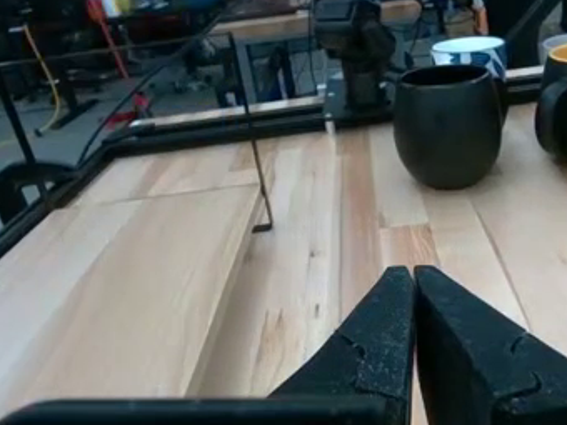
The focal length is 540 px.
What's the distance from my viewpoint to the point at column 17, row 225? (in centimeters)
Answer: 59.4
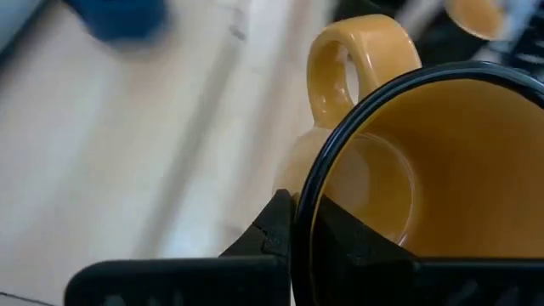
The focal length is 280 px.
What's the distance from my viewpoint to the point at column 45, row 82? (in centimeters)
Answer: 32.1
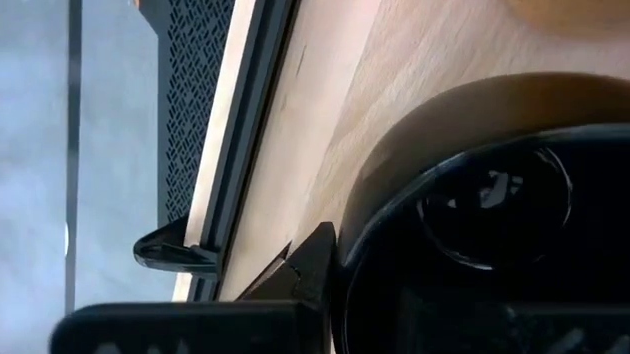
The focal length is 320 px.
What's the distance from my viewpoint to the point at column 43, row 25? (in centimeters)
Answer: 141.7
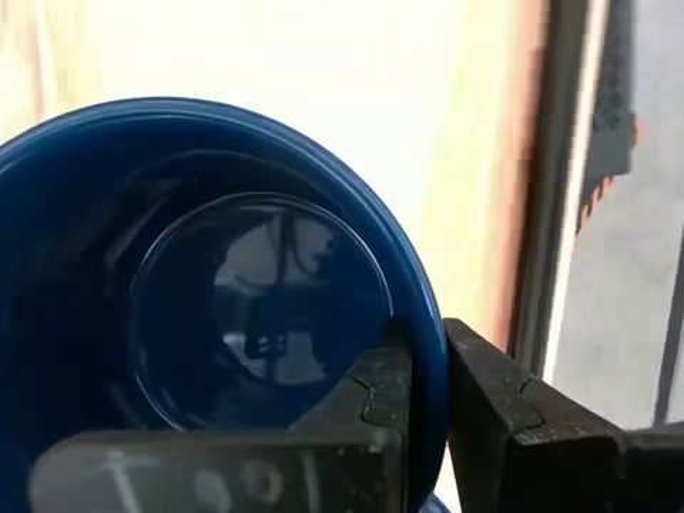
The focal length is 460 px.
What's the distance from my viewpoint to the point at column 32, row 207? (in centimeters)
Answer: 10.9
